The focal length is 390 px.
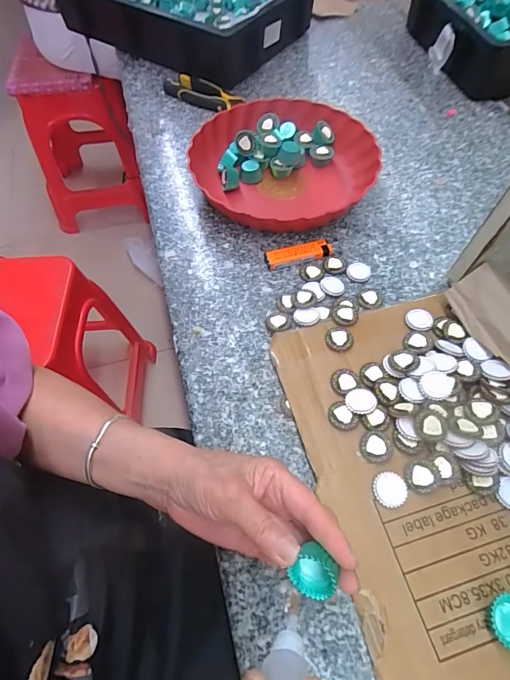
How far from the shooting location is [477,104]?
2.076 feet

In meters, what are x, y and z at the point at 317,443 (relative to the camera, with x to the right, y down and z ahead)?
(0.057, 0.093, 0.355)

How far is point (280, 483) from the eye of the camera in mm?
273

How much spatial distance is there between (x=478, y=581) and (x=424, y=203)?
1.429 ft

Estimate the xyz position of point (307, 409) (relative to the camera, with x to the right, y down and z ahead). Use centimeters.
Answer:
(5.0, 6.6, 37.2)

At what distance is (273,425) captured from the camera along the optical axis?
1.235 feet

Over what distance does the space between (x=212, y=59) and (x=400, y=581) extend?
78.6 centimetres

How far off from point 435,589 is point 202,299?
346mm

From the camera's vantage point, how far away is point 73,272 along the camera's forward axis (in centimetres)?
83.2

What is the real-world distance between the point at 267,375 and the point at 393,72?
2.028 feet

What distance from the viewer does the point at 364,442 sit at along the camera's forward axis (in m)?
0.350

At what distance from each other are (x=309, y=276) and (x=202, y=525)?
29.3 cm

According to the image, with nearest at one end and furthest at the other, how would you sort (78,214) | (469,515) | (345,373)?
(469,515) → (345,373) → (78,214)

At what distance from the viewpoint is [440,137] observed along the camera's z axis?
1.959 feet

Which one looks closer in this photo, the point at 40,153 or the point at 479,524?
the point at 479,524

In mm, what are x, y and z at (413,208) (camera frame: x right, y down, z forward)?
(211, -175, 523)

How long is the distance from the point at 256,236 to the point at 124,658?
0.455 metres

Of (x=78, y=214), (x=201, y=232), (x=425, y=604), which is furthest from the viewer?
(x=78, y=214)

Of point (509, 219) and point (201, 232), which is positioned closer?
point (509, 219)

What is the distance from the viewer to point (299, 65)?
702mm

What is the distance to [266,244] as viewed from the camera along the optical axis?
49.4 cm

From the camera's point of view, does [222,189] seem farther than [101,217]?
No

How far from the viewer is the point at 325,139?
0.558 metres
